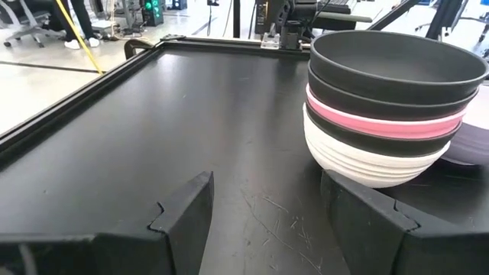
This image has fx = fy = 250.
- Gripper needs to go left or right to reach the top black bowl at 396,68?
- Should be right.
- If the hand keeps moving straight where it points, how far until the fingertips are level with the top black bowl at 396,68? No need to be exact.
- About 8 inches along the axis.
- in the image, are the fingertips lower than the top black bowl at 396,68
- Yes.
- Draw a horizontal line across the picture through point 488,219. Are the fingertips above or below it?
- The fingertips appear above point 488,219 in the picture.
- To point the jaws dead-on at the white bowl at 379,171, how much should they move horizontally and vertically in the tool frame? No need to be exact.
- Shift 4 inches right and 2 inches down.
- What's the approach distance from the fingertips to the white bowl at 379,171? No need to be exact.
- Close to 4 inches.
